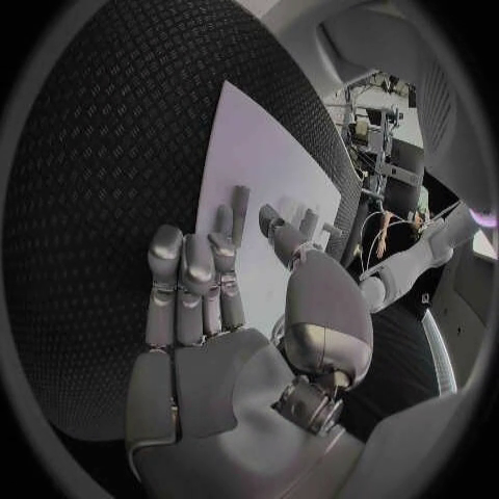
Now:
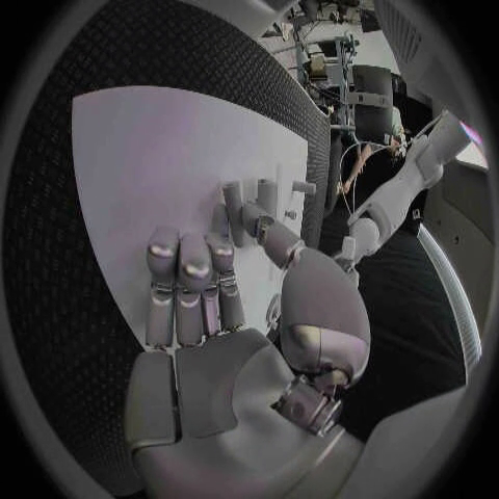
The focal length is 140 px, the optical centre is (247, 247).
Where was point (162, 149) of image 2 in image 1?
[259, 152]
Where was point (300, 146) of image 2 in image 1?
[335, 194]
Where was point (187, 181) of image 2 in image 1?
[265, 182]
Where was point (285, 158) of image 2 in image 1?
[322, 200]
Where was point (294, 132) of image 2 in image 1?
[331, 181]
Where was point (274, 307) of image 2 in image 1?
[280, 326]
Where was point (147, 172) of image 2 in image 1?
[247, 160]
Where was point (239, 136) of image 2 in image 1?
[300, 170]
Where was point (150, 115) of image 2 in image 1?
[258, 126]
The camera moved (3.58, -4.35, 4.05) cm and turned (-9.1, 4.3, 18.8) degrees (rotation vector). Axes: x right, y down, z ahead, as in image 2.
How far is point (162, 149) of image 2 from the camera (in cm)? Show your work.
Match in image 1: (259, 152)
Lens distortion: too large to triangulate
Depth by eye ≈ 8.3 cm
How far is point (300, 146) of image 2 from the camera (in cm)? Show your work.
Match in image 1: (335, 194)
Lens distortion: too large to triangulate
Depth by eye ≈ 26.1 cm
